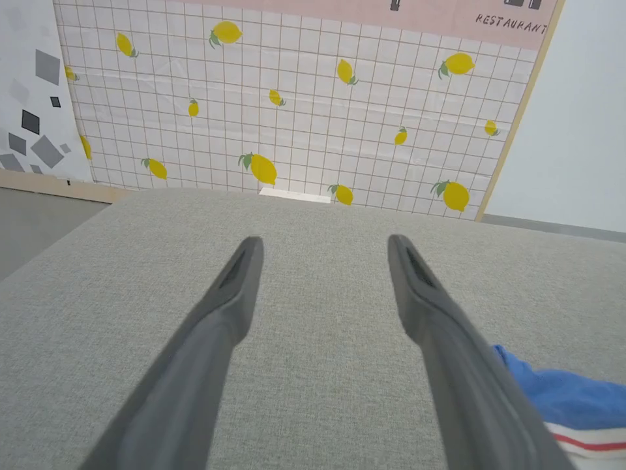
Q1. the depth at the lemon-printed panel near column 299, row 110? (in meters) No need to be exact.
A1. 0.86 m

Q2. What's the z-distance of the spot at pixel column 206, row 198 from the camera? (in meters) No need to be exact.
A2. 0.45 m

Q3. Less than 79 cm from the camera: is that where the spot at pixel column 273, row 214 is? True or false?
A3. true

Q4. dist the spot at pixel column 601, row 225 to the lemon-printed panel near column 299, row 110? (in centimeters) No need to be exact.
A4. 116 cm

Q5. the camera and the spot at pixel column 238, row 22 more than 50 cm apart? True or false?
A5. true

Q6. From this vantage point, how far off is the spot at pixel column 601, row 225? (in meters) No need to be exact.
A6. 1.12 m

